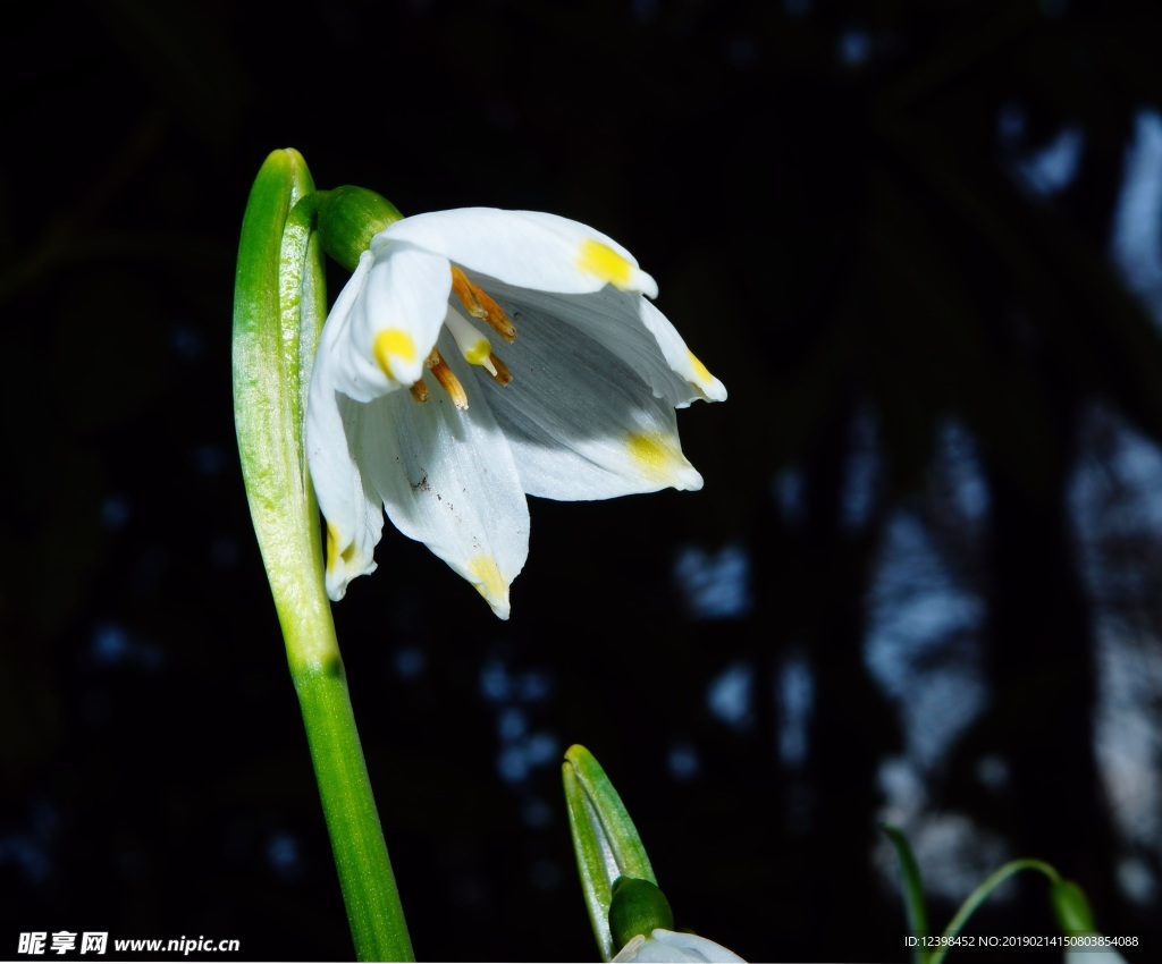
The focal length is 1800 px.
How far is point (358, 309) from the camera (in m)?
0.097
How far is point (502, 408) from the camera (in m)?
0.118
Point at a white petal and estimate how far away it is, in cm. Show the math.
Position in the image: (451, 482)
Endpoints: (402, 394), (506, 617)
Span in pixels = √((506 - 402)² + (617 - 394)²) = 246 px
True span ≈ 1.5 cm
Depth = focal length × true span / span in pixels = 1800 × 1.5 / 246 = 11.0 cm
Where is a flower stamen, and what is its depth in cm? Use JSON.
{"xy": [481, 304], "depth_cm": 11.1}
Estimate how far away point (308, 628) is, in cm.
9.5
